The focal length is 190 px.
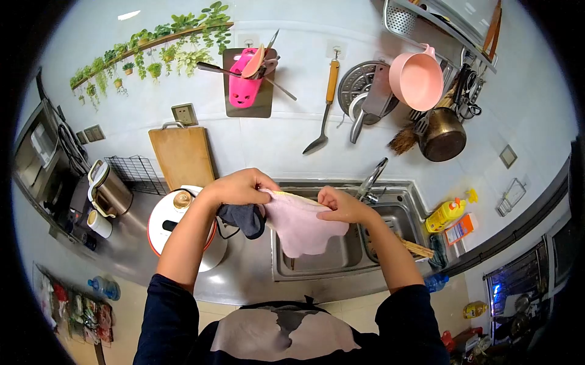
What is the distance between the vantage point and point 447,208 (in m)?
0.669

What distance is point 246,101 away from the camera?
0.460 metres

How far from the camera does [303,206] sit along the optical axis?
0.392m

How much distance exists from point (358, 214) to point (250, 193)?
232 millimetres

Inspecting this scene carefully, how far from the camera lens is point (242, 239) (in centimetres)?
76.3

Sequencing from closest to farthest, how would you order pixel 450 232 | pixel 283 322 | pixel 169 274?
pixel 169 274 < pixel 283 322 < pixel 450 232

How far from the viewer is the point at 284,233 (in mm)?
447

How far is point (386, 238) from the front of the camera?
357 mm

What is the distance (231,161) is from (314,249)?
18.14 inches

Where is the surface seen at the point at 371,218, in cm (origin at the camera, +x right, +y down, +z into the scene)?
(16.0, 7.6, 38.5)

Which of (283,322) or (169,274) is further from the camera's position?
(283,322)

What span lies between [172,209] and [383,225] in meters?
0.587

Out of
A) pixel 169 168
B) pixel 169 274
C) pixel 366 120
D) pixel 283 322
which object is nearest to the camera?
pixel 169 274

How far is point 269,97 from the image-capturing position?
52.5 cm

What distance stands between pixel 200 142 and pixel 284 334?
23.75 inches

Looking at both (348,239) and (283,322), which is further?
(348,239)

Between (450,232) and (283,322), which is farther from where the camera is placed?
(450,232)

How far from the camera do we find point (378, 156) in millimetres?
770

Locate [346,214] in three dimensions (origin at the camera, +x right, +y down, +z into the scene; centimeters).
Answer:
(10.6, 6.8, 40.1)

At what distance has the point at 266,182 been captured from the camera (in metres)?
0.342

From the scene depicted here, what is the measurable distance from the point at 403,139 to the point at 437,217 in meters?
0.458

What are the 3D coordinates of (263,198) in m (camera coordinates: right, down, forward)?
(-0.061, 0.026, 0.330)

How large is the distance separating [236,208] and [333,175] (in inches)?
23.29
